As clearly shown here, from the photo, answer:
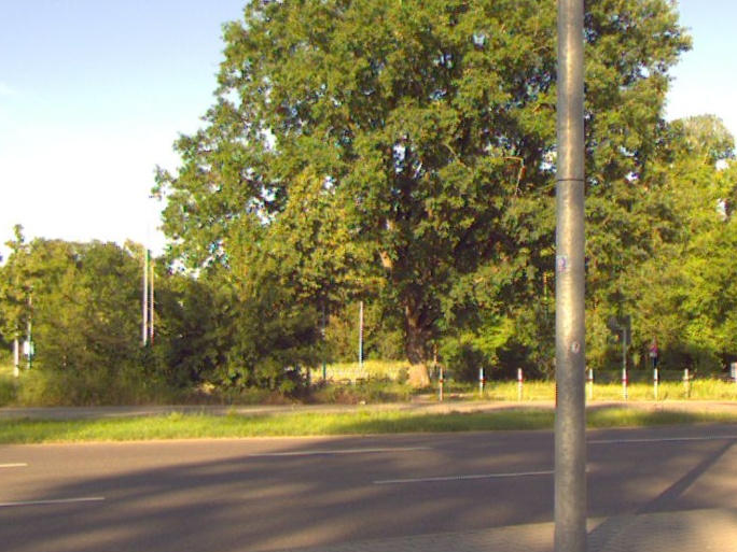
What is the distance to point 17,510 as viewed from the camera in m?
8.48

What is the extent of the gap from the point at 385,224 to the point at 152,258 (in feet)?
30.6

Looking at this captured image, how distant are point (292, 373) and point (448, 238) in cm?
2170

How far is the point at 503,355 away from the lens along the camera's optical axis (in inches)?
2144

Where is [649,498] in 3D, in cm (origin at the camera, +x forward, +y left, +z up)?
(941, -251, -192)

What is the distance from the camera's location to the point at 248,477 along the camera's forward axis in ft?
35.1

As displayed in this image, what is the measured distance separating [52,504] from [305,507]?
213cm

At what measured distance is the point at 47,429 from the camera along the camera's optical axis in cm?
1642

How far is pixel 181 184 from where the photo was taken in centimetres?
4147

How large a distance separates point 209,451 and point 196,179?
2821 cm

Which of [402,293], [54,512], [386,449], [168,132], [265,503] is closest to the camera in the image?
[54,512]

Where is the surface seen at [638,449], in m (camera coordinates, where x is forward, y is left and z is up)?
(14.36, -3.67, -2.28)

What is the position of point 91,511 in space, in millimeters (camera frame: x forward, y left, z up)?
(8371, 2217, -1810)

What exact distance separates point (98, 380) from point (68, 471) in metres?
15.2

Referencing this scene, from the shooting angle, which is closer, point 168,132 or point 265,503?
point 265,503

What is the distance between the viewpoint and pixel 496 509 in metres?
8.72

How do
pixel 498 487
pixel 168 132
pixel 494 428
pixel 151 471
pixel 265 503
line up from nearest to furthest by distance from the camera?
pixel 265 503 < pixel 498 487 < pixel 151 471 < pixel 494 428 < pixel 168 132

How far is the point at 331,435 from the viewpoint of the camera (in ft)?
55.3

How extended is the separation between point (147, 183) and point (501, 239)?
1529cm

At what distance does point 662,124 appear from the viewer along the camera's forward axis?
4324 centimetres

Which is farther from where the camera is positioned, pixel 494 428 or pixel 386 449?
pixel 494 428

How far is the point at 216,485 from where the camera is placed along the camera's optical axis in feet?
32.9
